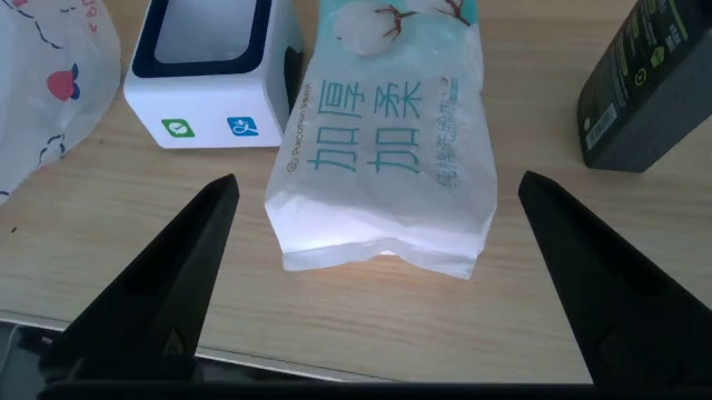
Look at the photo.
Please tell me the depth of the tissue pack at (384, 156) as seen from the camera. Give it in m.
0.174 m
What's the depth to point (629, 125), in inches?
7.7 in
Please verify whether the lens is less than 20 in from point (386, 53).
Yes
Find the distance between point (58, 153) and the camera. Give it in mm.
275 mm
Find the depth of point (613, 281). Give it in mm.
80 mm
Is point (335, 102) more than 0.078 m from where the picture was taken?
Yes
